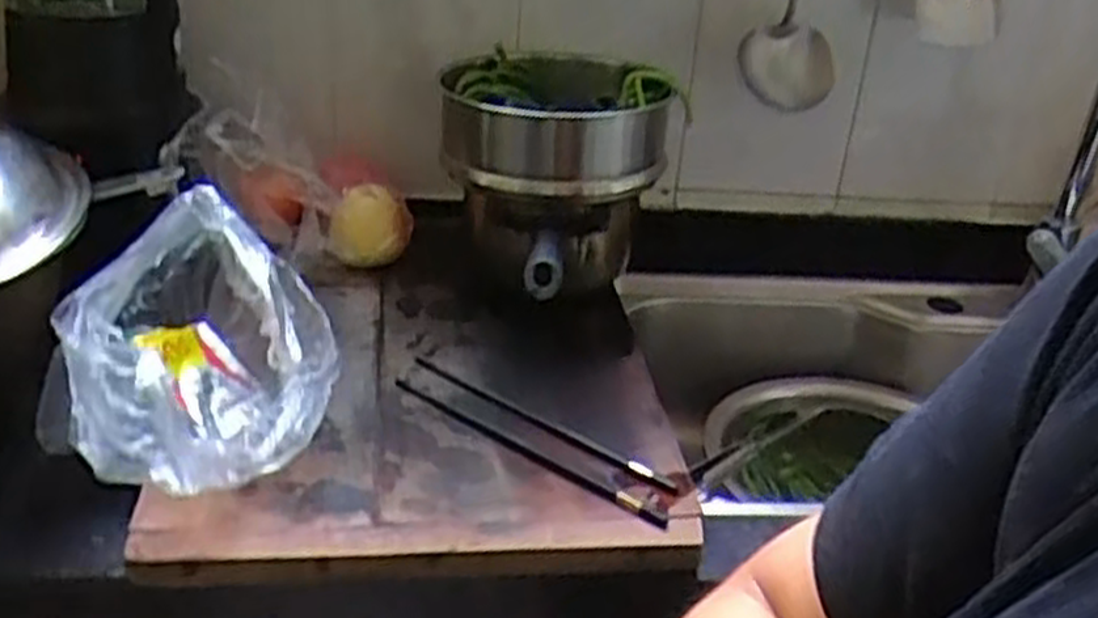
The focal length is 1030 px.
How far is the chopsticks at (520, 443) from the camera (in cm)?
80.0
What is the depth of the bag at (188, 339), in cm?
73.1
